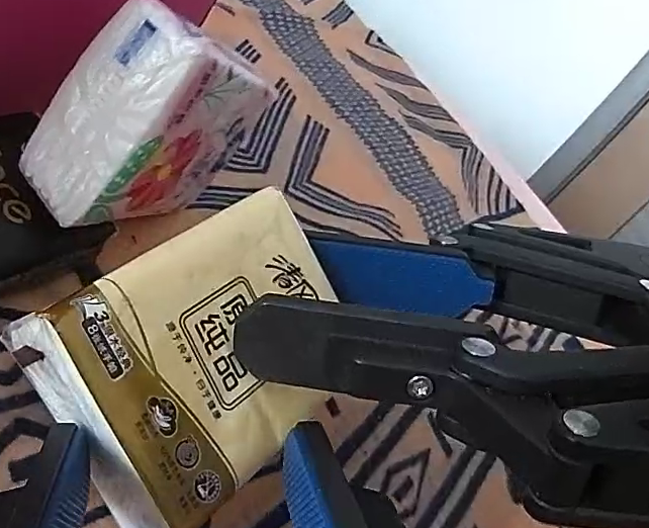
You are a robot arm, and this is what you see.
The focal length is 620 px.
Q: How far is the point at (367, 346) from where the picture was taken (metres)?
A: about 0.119 m
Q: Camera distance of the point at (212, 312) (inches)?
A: about 5.0 in
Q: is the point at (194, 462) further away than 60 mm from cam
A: yes
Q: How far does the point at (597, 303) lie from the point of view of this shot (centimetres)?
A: about 16.4 cm
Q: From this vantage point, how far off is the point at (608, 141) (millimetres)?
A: about 1348 mm
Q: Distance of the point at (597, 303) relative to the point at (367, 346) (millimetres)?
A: about 83 mm
